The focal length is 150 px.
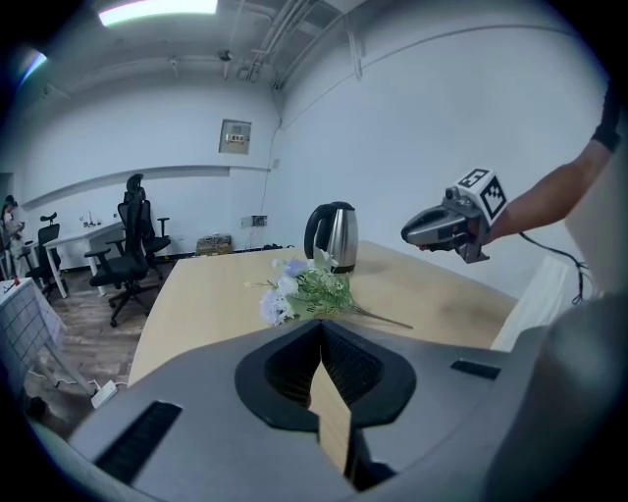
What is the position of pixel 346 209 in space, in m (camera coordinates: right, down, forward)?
(0.091, -0.137, 0.448)

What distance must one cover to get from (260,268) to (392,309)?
402 millimetres

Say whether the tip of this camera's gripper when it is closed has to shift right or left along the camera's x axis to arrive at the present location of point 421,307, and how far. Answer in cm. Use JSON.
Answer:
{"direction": "right", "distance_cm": 25.6}

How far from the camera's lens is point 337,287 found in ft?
0.787

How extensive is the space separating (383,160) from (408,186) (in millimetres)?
241

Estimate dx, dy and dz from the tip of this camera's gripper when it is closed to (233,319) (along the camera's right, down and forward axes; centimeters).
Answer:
(-17.1, 7.4, 14.1)

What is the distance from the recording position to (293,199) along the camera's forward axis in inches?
69.24

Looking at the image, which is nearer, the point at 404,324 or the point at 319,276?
the point at 319,276

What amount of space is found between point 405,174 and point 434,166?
156 millimetres

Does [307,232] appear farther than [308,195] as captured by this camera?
No

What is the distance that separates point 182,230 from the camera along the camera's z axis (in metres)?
1.805

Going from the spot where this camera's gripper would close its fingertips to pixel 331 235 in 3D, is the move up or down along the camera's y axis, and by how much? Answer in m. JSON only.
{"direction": "up", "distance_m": 0.106}

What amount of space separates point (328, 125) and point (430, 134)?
936 mm

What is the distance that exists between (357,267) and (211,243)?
7.307 feet

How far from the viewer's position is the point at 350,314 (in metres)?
0.300

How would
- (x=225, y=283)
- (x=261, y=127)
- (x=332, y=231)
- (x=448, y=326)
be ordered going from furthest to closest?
(x=261, y=127) > (x=332, y=231) > (x=225, y=283) > (x=448, y=326)

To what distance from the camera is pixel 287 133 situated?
5.889 ft

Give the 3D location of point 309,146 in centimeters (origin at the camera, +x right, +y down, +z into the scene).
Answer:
(-8.6, -112.2, 136.7)

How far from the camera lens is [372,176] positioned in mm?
845

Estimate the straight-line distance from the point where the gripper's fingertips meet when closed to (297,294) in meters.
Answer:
0.119

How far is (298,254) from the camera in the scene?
0.604 meters

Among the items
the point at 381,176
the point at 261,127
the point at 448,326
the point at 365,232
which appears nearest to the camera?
the point at 448,326

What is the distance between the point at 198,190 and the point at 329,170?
77.33 inches

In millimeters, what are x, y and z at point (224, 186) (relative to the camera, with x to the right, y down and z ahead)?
(-1424, -1014, 1942)

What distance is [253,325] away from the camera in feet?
0.810

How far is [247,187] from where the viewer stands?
2.108 m

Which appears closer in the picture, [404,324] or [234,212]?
[404,324]
